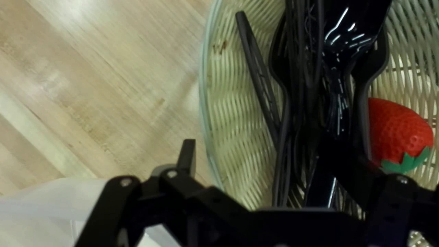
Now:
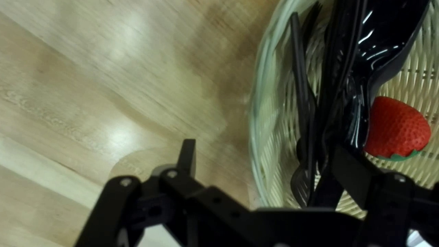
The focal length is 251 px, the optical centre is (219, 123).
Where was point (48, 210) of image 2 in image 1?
[17, 154]
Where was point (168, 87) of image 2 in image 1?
[115, 48]
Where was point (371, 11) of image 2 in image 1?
out of view
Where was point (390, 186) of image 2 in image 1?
on the gripper
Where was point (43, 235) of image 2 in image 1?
[11, 178]
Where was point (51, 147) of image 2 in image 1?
[25, 94]
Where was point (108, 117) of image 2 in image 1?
[67, 72]
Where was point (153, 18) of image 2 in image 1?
out of view
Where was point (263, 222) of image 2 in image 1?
on the gripper
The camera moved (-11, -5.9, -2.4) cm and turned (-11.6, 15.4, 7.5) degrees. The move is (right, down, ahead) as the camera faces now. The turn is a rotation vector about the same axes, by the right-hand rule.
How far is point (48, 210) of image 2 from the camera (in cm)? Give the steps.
In image 1: (17, 154)
Lens distortion: small
With the camera's turn undone = (17, 154) rotated by (11.6, -15.4, -7.5) degrees = (-118, 144)
Shift in x = -118 − 48 = -166 px
Pixels from centre = -118 − 219 = -337 px
Depth = (focal length × move right − pixels from centre × move ahead) / shift = (251 × (-11) − (-337) × (-2.4)) / (-166) = (-2761 − 808.8) / (-166) = -3569.8 / (-166) = 21.5 cm
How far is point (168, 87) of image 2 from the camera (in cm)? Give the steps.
In image 1: (115, 48)
Lens distortion: small
With the camera's turn undone = (115, 48) rotated by (11.6, -15.4, -7.5) degrees = (-8, -9)
Shift in x = -8 − 168 = -176 px
Pixels from centre = -8 − 219 = -227 px
Depth = (focal length × move right − pixels from centre × move ahead) / shift = (251 × (-11) − (-227) × (-2.4)) / (-176) = (-2761 − 544.8) / (-176) = -3305.8 / (-176) = 18.8 cm
